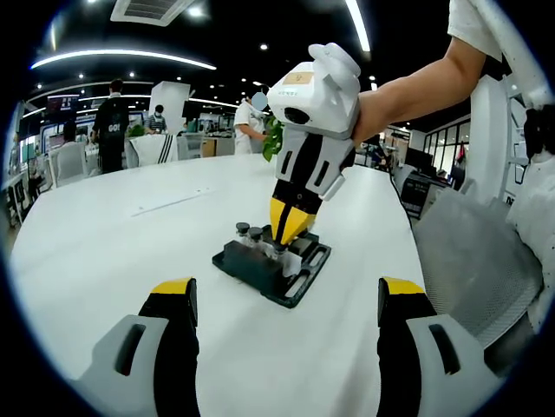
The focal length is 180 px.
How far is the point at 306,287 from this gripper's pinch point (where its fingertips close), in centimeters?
13.4

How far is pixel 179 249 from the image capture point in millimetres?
276

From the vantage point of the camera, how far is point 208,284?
8.64 inches

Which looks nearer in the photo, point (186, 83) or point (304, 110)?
point (304, 110)

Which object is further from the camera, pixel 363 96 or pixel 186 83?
pixel 186 83

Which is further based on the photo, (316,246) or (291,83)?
(316,246)

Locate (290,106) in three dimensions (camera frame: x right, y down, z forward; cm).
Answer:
(0.6, -7.8, 13.3)

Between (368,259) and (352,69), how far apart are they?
0.32 metres

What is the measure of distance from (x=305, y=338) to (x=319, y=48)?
0.28 meters

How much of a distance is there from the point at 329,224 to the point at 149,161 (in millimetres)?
1077

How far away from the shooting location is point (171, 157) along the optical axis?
1024mm

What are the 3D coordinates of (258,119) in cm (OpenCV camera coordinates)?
(-22.5, -78.9, 158.0)

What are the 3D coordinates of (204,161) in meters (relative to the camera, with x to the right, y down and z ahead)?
(-0.504, -0.274, 1.078)

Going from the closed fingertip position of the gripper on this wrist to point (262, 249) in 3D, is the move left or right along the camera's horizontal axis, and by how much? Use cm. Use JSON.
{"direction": "left", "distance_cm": 3.0}

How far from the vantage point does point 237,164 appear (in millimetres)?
1076

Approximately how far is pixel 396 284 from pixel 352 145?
0.14 m

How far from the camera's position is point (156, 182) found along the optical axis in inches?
23.82

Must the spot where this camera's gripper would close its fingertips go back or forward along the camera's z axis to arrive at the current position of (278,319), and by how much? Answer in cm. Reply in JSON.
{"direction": "forward", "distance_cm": 7.0}

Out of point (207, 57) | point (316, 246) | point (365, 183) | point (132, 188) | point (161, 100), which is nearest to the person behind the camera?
point (316, 246)

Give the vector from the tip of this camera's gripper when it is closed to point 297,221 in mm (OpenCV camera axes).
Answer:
(13, -40, 82)

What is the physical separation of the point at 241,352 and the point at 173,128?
16.813ft

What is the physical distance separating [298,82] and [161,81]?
18.320ft

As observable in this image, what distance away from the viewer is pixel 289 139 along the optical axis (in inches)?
7.86

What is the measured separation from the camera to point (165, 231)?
0.32m

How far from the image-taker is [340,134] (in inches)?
6.21

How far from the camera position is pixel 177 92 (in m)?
3.62

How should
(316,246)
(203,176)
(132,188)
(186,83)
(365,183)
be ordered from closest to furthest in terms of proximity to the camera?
(316,246) < (132,188) < (203,176) < (365,183) < (186,83)
